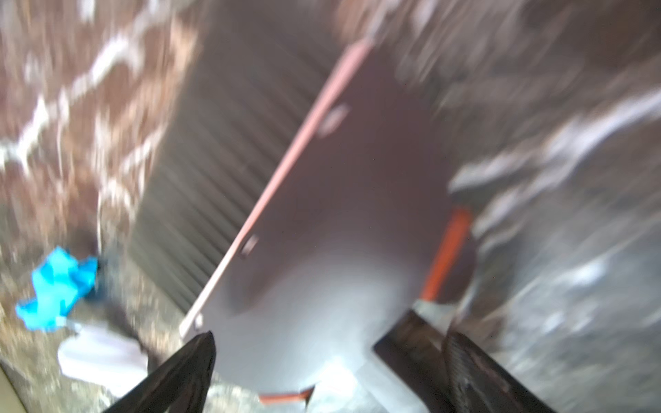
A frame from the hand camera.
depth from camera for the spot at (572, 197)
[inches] 2.8 in or so.
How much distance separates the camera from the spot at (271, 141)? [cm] 9.7 cm, roughly.
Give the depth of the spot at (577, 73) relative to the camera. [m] That's 0.063 m.
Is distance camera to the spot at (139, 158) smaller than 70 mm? No
